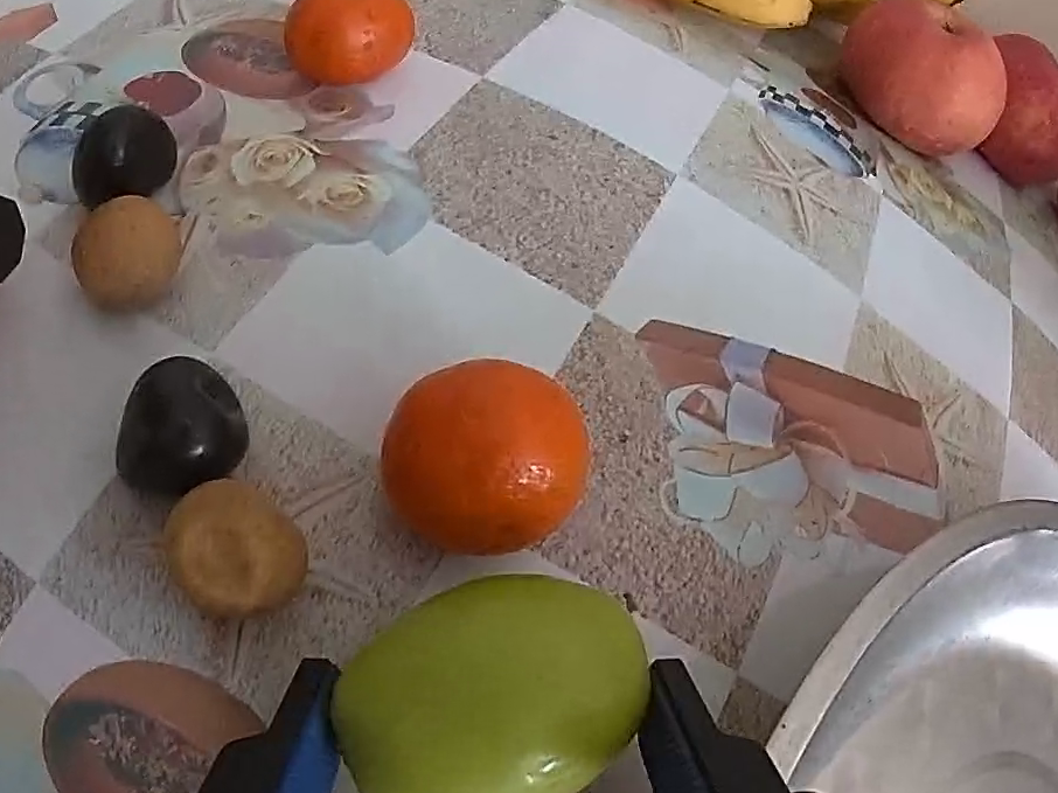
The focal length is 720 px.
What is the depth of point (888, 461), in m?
0.167
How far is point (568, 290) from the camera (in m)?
0.166
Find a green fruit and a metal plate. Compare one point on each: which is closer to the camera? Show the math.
Green fruit: at (491, 704), depth ≈ 9.9 cm
Metal plate: at (1023, 679), depth ≈ 15.2 cm
Compare the depths: 9.9 < 15.2
Answer: green fruit
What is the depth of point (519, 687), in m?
0.099
